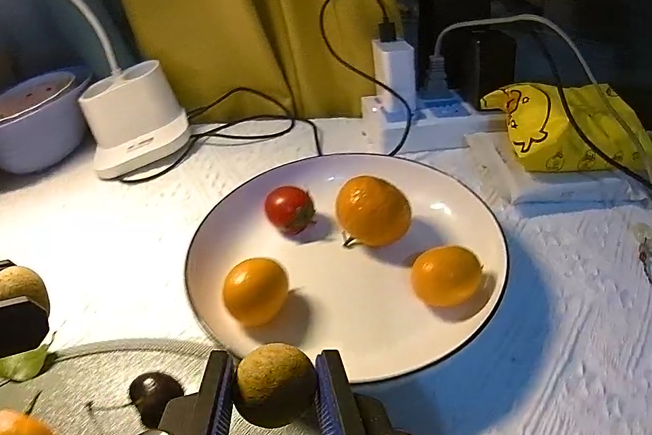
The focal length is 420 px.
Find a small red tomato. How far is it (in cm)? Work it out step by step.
Location: (291, 209)
Opposite edges: (272, 191), (307, 226)
Size in the image = √((307 − 272)² + (226 − 191)²) = 49 px
Real size ≈ 3.1 cm
Depth = focal length × real size ÷ size in the image = 420 × 3.1 ÷ 49 = 26.6 cm
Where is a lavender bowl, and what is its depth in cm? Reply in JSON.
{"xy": [28, 141], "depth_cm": 36.0}
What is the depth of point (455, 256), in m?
0.19
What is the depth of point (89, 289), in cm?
26.6
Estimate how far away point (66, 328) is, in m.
0.24
